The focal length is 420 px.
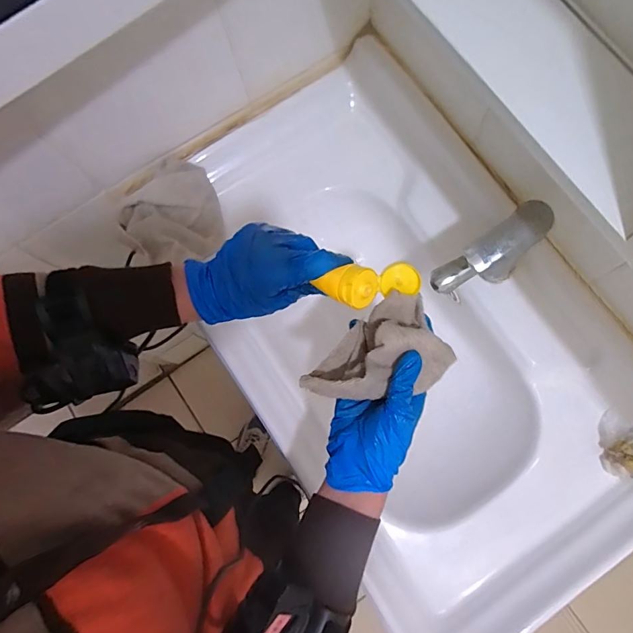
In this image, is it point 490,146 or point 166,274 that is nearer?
point 166,274

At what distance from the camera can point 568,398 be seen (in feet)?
1.966

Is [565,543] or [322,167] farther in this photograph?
[322,167]

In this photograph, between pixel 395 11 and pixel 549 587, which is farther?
pixel 395 11

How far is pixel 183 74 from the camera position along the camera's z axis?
58.7cm

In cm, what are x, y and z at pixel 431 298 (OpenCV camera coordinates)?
(19.2, -3.0, 67.5)

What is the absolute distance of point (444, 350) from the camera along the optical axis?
14.17 inches

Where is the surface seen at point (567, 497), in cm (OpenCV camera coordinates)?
(36.4, 26.2, 57.0)

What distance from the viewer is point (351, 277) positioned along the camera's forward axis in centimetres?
34.9

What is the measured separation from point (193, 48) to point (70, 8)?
20.5cm

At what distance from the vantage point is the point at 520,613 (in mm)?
513

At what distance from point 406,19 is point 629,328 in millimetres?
571

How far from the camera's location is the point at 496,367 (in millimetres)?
652

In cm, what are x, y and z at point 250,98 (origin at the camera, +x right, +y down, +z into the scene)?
(-9.9, -34.0, 67.8)

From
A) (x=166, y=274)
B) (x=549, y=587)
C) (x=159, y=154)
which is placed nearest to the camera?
(x=166, y=274)

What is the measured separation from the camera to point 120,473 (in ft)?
1.122

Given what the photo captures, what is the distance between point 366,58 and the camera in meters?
0.696

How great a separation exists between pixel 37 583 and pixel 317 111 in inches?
27.47

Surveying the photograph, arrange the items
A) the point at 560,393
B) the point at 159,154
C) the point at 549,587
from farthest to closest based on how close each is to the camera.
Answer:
the point at 159,154
the point at 560,393
the point at 549,587

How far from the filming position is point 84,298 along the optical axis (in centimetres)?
36.5

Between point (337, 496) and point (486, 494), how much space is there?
1.113ft

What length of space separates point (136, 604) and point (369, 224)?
0.584 meters

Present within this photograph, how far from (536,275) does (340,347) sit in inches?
14.28
